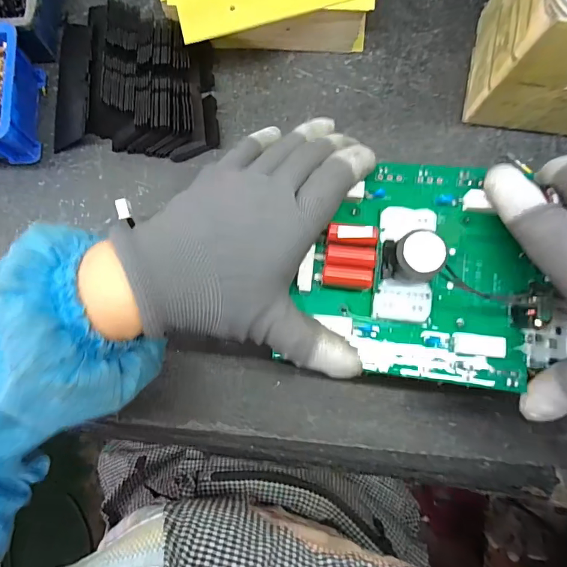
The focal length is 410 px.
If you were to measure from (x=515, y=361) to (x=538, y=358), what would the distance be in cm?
1.1

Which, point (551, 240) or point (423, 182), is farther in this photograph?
point (423, 182)

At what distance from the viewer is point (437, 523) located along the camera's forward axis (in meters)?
0.995

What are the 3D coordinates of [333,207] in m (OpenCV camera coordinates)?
(0.025, -0.041, 0.231)

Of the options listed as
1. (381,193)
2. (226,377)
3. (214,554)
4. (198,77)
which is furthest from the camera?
(198,77)

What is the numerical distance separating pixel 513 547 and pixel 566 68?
0.691m

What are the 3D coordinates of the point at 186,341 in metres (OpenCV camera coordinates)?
(-0.083, 0.050, 0.329)

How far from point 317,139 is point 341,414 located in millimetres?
206

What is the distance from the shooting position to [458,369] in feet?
0.776

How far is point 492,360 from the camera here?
0.779 ft

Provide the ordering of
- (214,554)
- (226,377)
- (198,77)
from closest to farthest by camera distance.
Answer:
(214,554) < (226,377) < (198,77)

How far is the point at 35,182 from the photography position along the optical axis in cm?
34.6

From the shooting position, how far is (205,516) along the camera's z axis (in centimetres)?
23.1

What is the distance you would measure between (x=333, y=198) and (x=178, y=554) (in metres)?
0.203

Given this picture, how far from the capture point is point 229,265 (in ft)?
0.663

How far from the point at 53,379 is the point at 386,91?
0.353 meters

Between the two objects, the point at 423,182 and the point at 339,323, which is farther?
the point at 423,182

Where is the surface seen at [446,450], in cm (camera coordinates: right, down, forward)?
(12.2, 12.9, 32.6)

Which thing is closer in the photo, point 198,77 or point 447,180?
point 447,180

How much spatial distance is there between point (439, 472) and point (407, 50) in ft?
1.168

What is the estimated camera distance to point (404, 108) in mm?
377

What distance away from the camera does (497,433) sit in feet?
1.084

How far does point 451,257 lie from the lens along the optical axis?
250 mm
